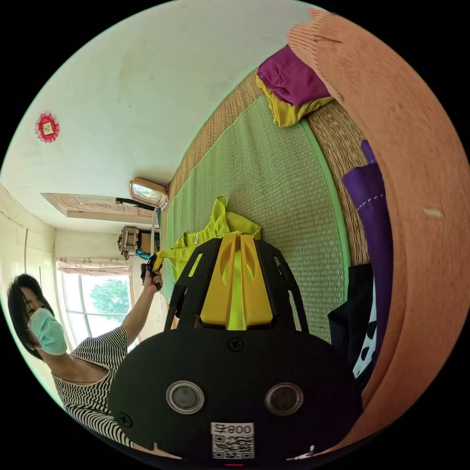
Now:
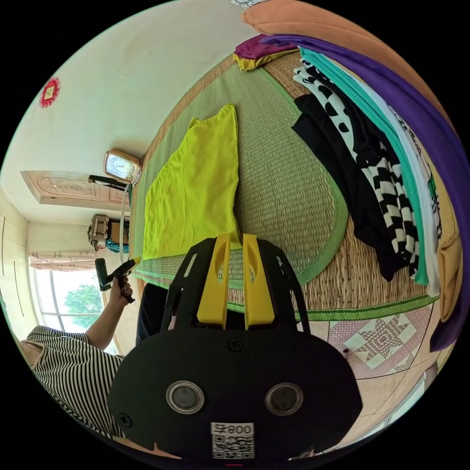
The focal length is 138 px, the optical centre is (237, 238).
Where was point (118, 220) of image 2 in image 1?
[149, 231]
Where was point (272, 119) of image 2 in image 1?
[315, 280]
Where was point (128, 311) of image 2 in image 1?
[154, 312]
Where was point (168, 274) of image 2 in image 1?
hidden
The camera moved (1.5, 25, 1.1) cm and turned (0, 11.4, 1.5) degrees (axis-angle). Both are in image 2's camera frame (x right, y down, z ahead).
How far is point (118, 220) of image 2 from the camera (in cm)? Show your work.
Same point in image 1: (149, 231)
Lens distortion: too large to triangulate
Depth by eye ~ 204.7 cm
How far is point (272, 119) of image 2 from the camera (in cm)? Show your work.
Same point in image 1: (315, 280)
Lens distortion: too large to triangulate
Depth by eye ~ 17.2 cm
